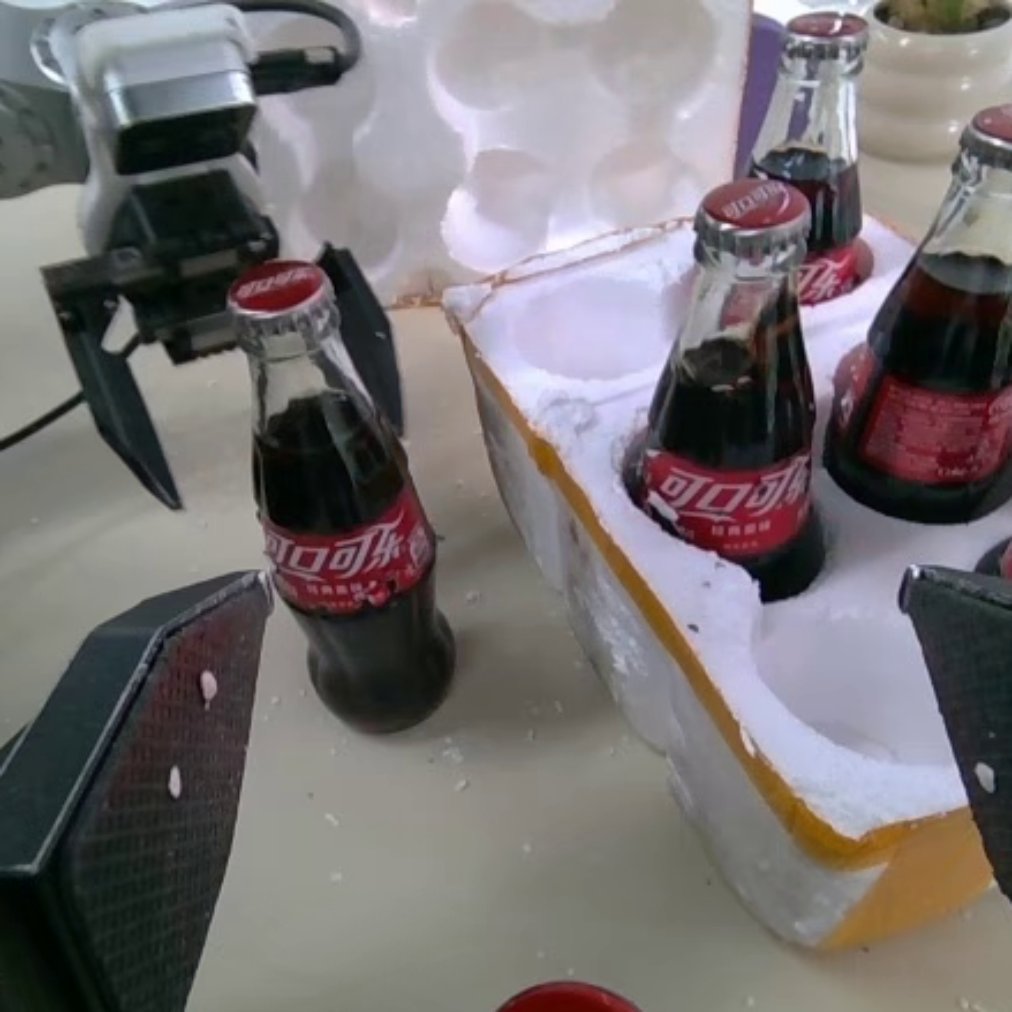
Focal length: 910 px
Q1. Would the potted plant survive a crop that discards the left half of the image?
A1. yes

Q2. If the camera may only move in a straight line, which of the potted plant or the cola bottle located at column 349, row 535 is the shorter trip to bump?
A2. the cola bottle

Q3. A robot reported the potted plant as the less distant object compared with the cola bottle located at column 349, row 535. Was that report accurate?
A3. no

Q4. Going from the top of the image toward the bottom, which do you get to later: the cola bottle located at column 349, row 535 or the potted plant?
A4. the cola bottle

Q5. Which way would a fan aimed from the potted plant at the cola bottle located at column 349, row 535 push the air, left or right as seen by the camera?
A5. left

